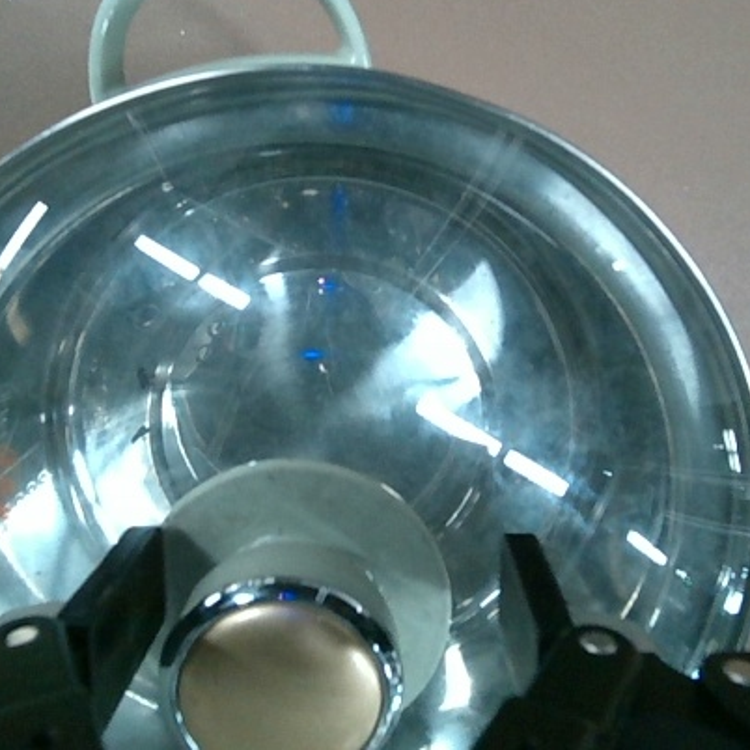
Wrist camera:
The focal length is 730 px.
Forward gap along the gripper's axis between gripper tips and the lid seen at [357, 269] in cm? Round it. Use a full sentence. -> Projected onto the approach axis, the distance from the fingertips to the lid comes to 11 cm.
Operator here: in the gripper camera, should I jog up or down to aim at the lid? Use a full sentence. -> As shown by the wrist cam, the gripper reaches the lid in aim by moving up.
